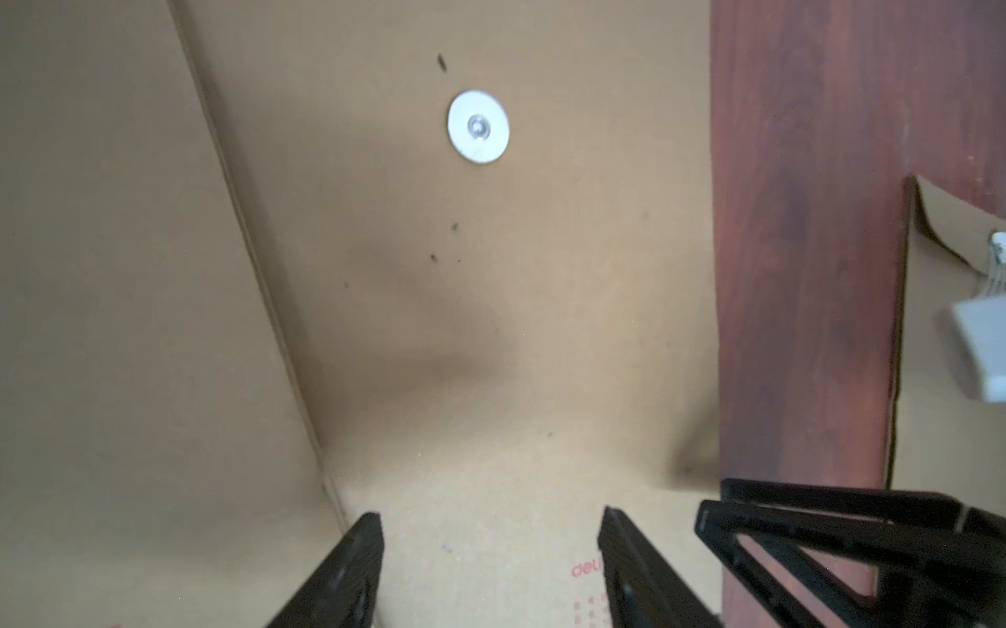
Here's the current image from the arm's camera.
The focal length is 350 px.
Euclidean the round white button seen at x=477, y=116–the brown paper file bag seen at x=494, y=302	6.7cm
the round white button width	2.4cm
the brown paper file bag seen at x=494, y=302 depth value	13.8cm
